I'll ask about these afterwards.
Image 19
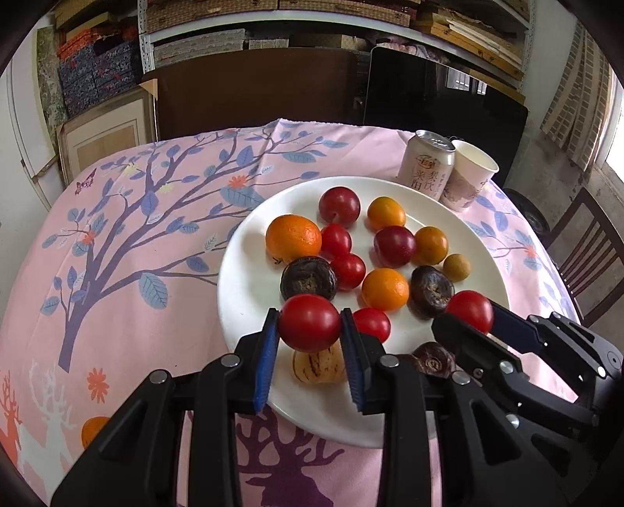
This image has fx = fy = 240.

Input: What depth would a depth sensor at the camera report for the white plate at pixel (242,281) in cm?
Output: About 17.8 centimetres.
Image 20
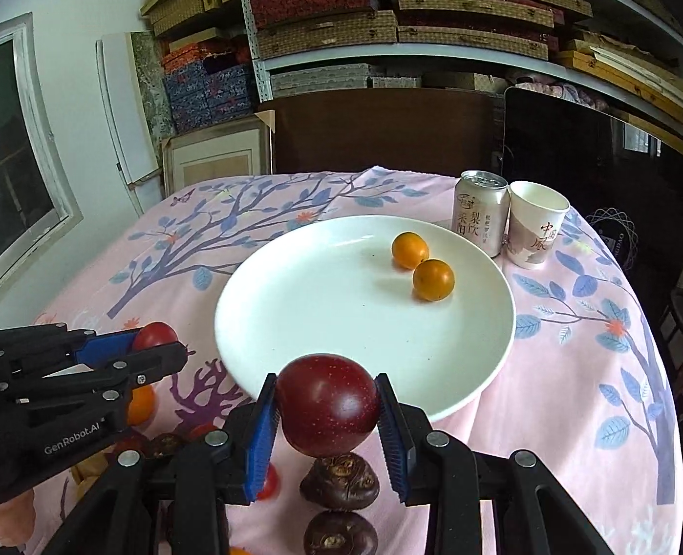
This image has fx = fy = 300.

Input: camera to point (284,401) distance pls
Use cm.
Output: About 9.5 centimetres.
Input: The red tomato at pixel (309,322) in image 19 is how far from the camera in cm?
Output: About 10.2 centimetres.
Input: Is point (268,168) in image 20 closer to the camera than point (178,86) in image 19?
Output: No.
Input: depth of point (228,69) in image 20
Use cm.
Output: About 105.0 centimetres.
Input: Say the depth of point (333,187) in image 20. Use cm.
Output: About 49.0 centimetres.
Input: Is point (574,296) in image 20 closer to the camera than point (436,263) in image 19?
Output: No.
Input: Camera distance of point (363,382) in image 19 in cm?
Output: About 7.0 centimetres.
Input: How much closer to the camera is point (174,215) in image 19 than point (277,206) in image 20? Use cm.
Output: 22.6 centimetres.
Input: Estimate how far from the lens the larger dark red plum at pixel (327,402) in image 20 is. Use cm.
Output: About 9.0 centimetres.
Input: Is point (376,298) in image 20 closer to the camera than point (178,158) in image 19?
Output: Yes.
